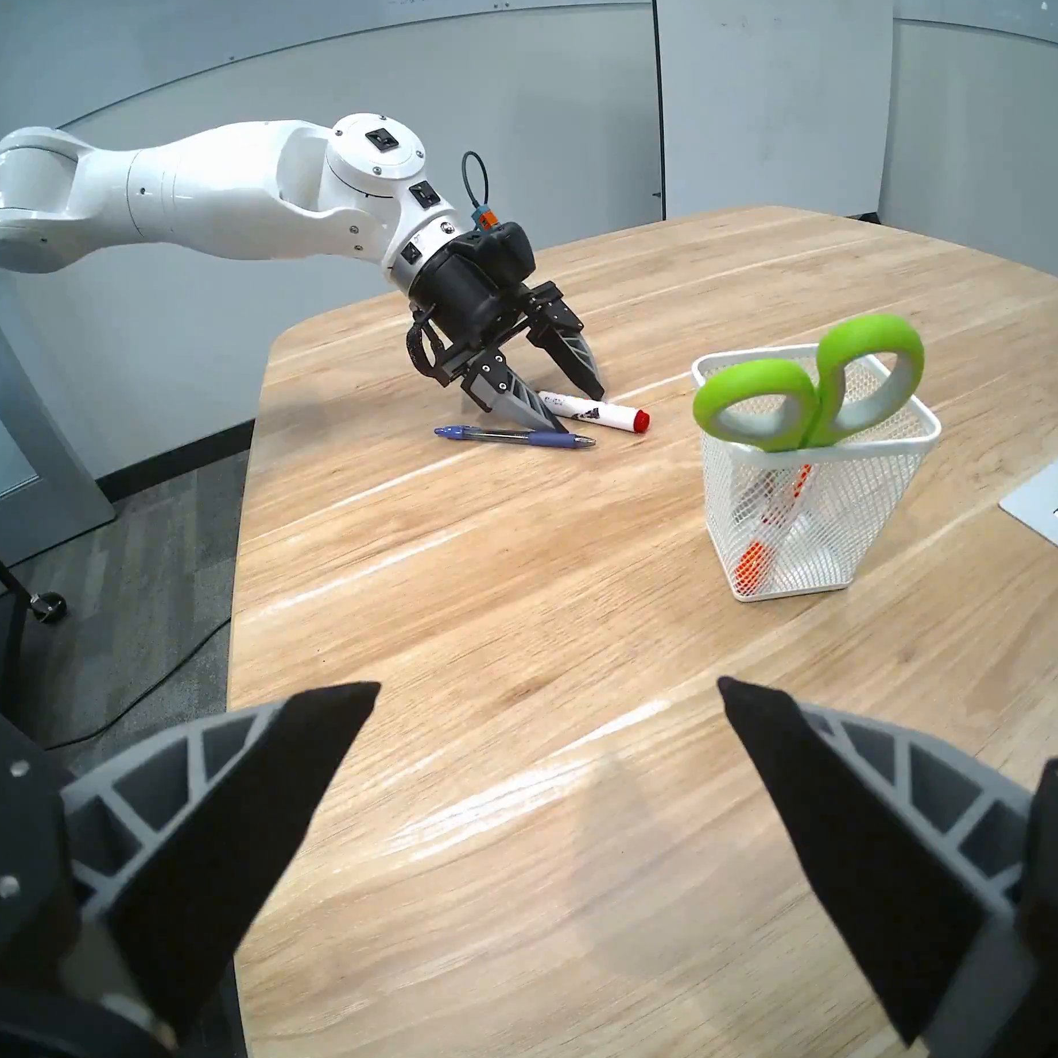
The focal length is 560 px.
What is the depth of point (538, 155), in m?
1.863
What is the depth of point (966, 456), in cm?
37.7
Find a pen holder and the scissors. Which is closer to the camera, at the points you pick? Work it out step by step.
Pen holder: pixel (795, 518), depth ≈ 25.7 cm
Scissors: pixel (810, 419), depth ≈ 20.1 cm
Compare the depths: 20.1 < 25.7
Closer: scissors
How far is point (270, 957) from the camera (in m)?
0.201
